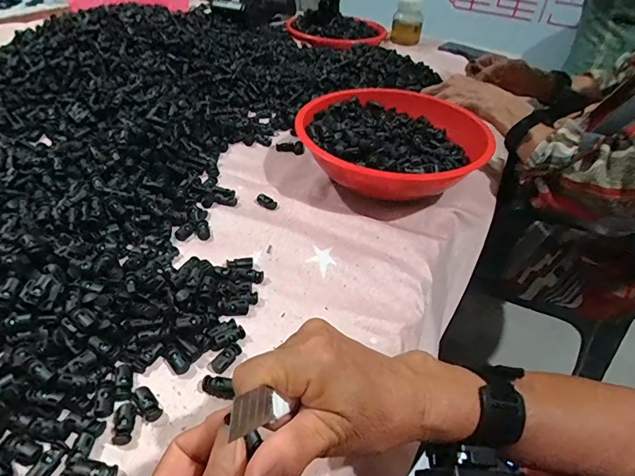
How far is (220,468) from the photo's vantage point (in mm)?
196

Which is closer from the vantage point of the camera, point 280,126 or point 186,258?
point 186,258

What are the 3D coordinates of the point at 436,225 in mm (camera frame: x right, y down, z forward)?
(142, -15, 505)

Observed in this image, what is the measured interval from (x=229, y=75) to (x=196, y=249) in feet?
1.347

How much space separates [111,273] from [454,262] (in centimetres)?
39.2

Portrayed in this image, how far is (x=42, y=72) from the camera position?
0.659m

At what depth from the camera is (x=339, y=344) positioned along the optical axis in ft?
0.794

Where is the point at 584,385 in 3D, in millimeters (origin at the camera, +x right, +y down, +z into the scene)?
(193, 107, 306)

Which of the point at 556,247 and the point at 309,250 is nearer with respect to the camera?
the point at 309,250

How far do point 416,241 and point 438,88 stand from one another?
0.934ft

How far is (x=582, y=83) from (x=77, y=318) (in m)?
0.843

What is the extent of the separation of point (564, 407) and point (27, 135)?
70.4 cm

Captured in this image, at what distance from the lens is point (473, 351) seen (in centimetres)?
113.0

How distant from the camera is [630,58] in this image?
2.360 ft

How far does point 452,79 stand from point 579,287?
35.9cm

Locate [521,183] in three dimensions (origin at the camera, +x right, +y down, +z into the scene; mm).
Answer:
(270, -72, 559)

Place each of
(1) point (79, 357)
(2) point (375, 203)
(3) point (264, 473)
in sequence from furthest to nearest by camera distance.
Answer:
1. (2) point (375, 203)
2. (1) point (79, 357)
3. (3) point (264, 473)

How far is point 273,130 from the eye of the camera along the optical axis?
2.188ft

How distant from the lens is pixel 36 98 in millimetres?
642

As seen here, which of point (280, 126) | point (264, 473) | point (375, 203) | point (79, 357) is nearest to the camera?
point (264, 473)

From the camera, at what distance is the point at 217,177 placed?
563mm

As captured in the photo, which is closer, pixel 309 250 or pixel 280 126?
pixel 309 250

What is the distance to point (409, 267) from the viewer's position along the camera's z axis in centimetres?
44.9
